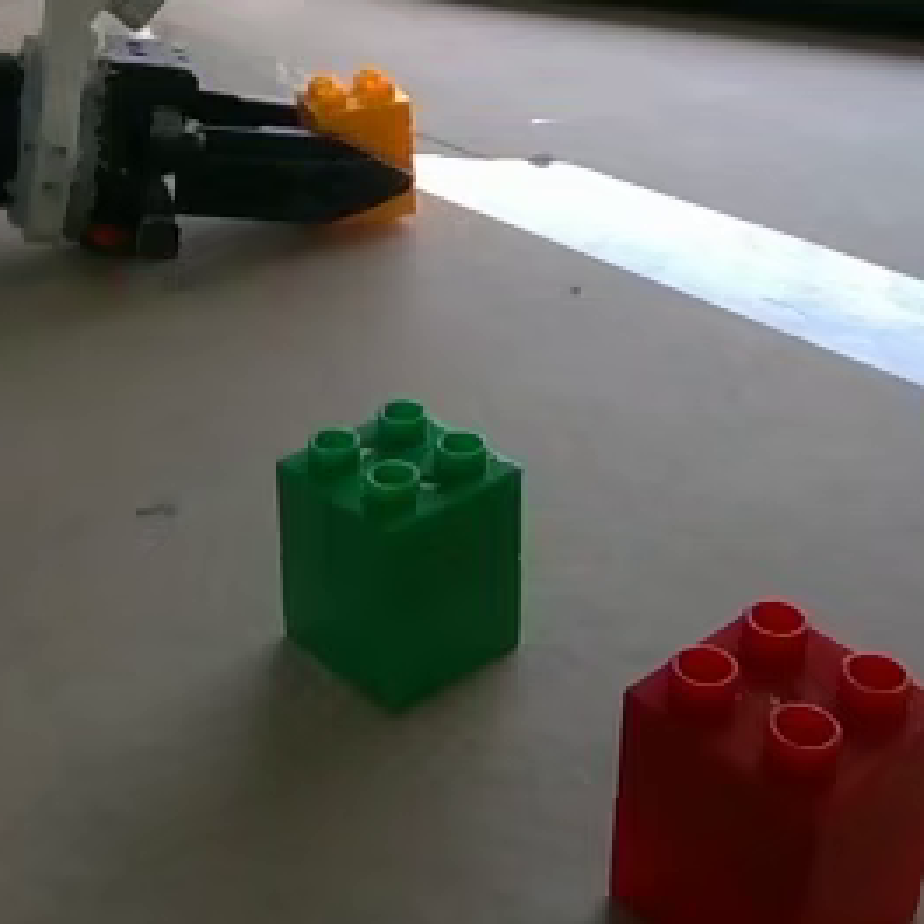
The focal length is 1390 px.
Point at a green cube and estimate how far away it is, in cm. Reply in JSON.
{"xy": [404, 509], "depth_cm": 22.4}
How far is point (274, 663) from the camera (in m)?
0.25
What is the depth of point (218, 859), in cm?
20.7
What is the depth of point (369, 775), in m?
0.22
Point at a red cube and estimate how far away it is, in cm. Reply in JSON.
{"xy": [785, 754], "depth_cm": 16.3}
